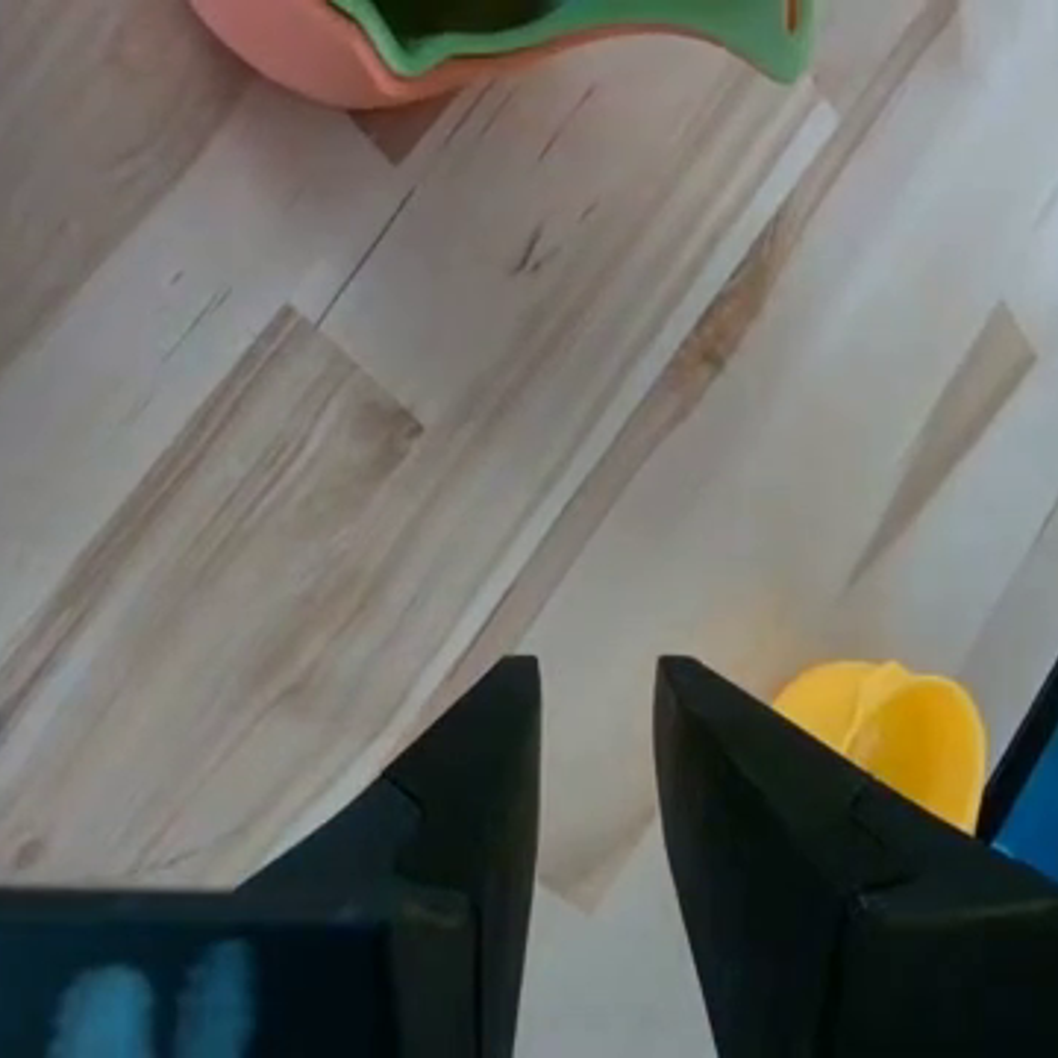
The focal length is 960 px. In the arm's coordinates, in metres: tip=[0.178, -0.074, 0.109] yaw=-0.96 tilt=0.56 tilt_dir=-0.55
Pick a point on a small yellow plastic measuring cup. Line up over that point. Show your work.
Small yellow plastic measuring cup: pixel (889, 715)
Spot straight below the gripper: (289, 557)
Gap right in the image: about 0.174 m
Gap up in the image: about -0.058 m
Image right, in the arm's axes = (cos(yaw), sin(yaw)) = (cos(-0.96), sin(-0.96)) = (0.574, -0.819)
Image up, in the arm's axes = (-sin(yaw), cos(yaw)) = (0.819, 0.574)
Move = gap right * image right + gap up * image up = 0.174 * (0.574, -0.819) + (-0.058) * (0.819, 0.574) = (0.052, -0.176) m
Target = tip + move = (0.178, -0.074) + (0.052, -0.176) = (0.230, -0.250) m
Length of the move = sqrt(0.052^2 + (-0.176)^2) = 0.184 m
Lined up to begin with (within 0.02 m)? 0.184 >= 0.02, so no
